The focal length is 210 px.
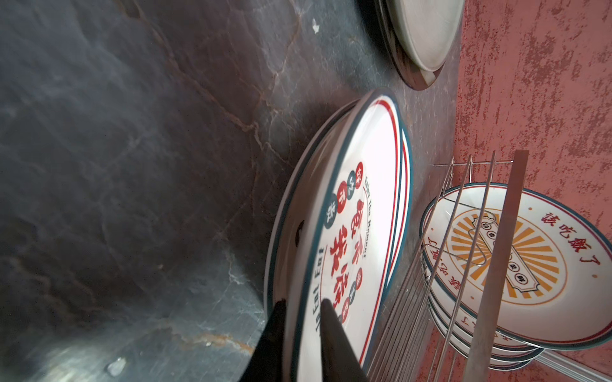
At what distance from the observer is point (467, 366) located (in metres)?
0.177

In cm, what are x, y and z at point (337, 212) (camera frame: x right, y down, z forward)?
(2.1, 1.3, 13.3)

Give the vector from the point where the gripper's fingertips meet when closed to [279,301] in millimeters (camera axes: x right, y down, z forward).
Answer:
(-11, -2, 7)

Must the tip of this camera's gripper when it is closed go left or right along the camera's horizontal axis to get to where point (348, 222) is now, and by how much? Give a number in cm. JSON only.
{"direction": "right", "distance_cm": 3.2}

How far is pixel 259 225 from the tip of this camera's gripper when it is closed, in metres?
0.050

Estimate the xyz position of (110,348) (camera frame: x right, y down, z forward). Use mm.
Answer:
(-74, 57, 82)

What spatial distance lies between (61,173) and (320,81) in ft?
0.422

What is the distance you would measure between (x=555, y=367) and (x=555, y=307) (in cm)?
68.9

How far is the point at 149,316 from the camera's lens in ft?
0.294

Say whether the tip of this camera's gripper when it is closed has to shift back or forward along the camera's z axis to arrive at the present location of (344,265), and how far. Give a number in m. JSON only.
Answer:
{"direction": "forward", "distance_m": 0.059}

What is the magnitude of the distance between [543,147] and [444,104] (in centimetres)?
22.1

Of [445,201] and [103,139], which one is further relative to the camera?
[445,201]

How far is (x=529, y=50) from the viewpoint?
1.160 feet

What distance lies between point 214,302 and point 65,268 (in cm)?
6.0

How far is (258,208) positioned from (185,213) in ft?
0.124

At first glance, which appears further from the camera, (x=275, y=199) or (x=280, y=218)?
(x=275, y=199)

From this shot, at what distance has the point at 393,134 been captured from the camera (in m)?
0.168

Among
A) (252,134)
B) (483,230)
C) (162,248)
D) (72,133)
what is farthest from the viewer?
(483,230)

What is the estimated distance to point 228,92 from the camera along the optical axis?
0.321 ft

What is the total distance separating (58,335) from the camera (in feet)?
0.232

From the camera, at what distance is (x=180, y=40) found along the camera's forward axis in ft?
0.268

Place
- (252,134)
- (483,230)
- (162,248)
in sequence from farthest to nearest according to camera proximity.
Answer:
1. (483,230)
2. (252,134)
3. (162,248)

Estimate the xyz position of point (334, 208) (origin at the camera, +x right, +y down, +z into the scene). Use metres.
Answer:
(0.018, 0.010, 0.127)

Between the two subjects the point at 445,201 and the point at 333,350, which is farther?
the point at 445,201

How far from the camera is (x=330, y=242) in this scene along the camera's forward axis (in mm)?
131

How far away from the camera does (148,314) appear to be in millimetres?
89

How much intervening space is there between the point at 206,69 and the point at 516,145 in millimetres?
576
